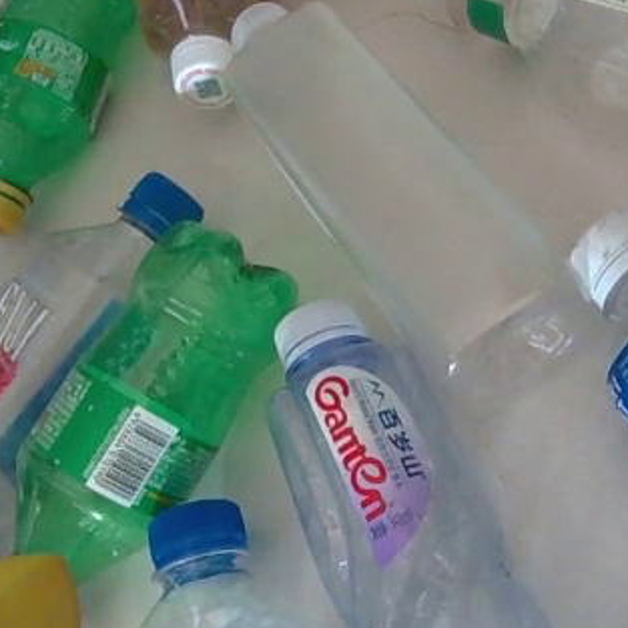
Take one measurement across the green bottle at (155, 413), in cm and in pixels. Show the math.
Physical size ≈ 5.9 cm
Endpoints: (79, 363), (218, 455)
Size in pixels = sqrt((218 - 79)^2 + (455 - 363)^2) = 167 px
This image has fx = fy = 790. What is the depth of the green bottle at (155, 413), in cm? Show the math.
Depth = focal length * physical size / size in pixels = 790 * 5.9 / 167 = 27.9 cm
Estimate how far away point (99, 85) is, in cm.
39.3
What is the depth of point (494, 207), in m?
0.257
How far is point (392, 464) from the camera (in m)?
0.232
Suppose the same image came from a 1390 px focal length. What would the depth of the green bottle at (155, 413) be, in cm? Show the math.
Depth = focal length * physical size / size in pixels = 1390 * 5.9 / 167 = 49.1 cm
